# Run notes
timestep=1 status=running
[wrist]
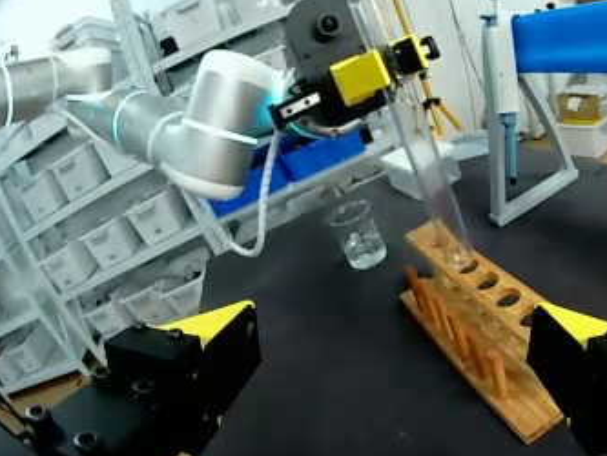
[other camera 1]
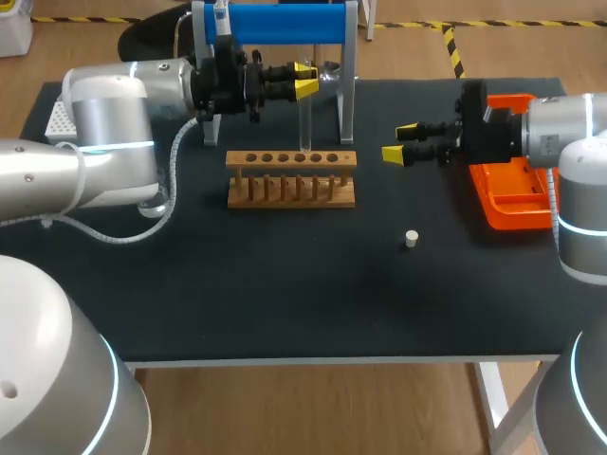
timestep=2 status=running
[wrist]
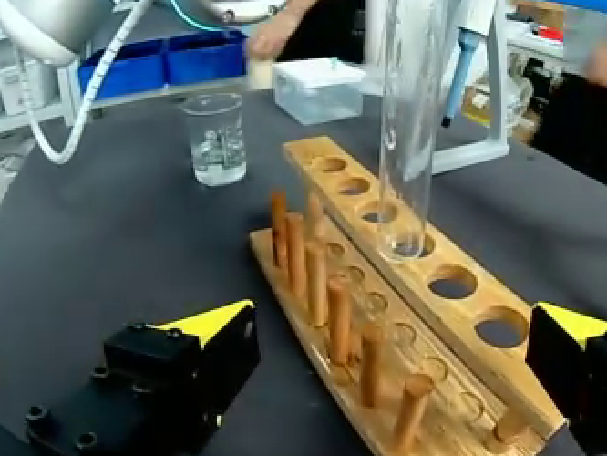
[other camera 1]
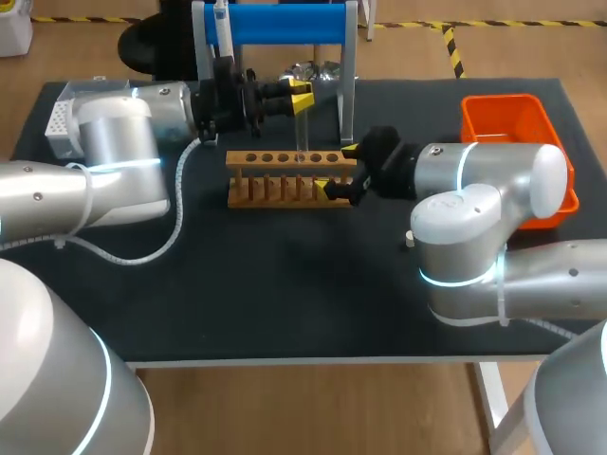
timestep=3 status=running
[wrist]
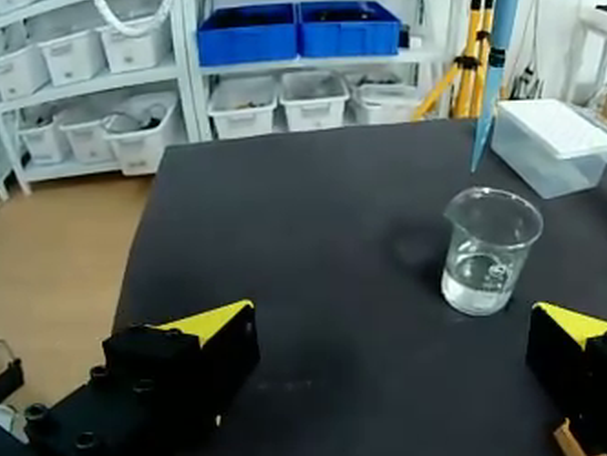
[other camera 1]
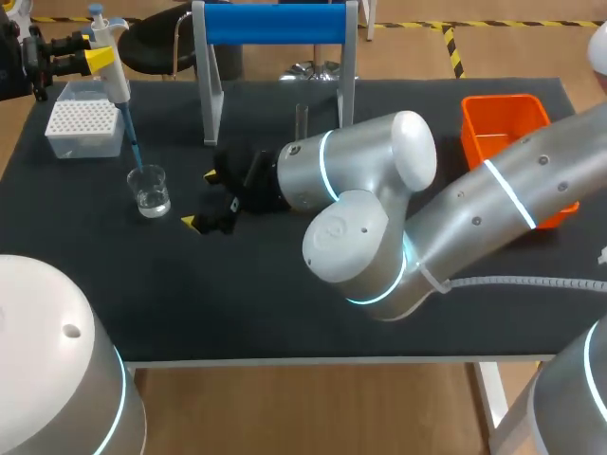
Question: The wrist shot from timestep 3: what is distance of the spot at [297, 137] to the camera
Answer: 19.7 inches.

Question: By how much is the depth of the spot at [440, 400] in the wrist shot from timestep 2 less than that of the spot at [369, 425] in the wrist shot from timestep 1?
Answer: 5.5 inches.

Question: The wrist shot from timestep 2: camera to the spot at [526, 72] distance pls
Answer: 106.1 inches.

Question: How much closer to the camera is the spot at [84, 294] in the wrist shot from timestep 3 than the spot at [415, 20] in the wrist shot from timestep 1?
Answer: 37.5 inches.

